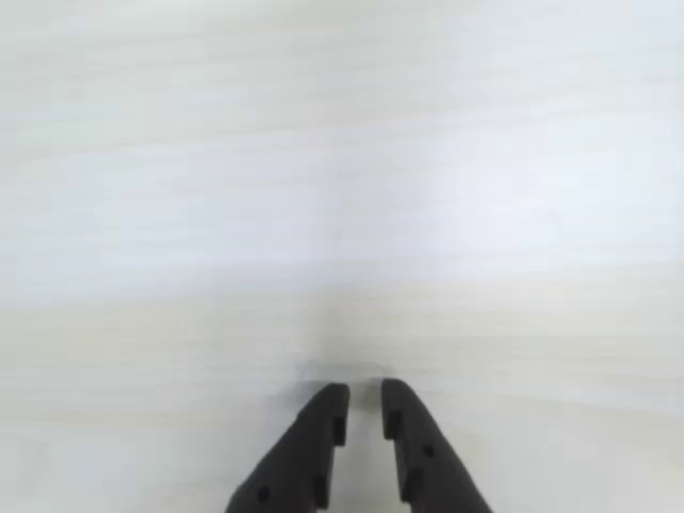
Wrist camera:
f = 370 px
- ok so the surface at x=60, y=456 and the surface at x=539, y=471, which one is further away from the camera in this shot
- Probably the surface at x=60, y=456.
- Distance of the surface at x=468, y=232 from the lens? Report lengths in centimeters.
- Its depth is about 12.2 cm.
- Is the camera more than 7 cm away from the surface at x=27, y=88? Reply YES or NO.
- YES
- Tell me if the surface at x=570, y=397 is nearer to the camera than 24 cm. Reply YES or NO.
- YES
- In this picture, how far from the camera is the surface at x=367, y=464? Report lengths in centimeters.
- Approximately 12.7 cm.
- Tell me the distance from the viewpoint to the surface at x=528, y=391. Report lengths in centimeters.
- It's 12.0 cm away.
